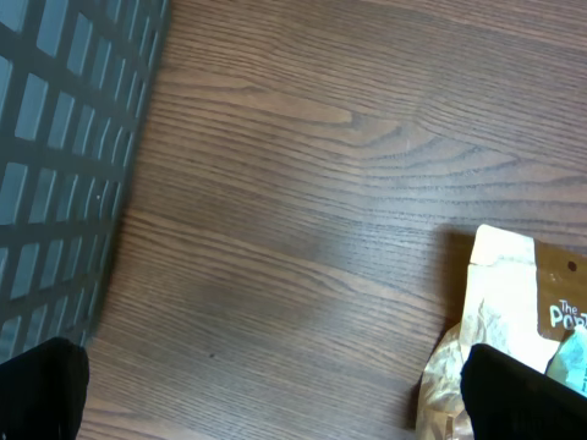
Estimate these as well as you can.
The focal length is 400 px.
Q: What depth would a depth sensor at the camera report for the spot at <504, 49>, in centimeters? Just the number.
A: 31.4
Q: Looking at this photo, is the spot at <577, 324> or the spot at <18, 252> farther from where the picture was taken?
A: spot at <577, 324>
Q: Need depth of the spot at <27, 379> from the camera. I need it in centimeters. Just the number.
A: 7.4
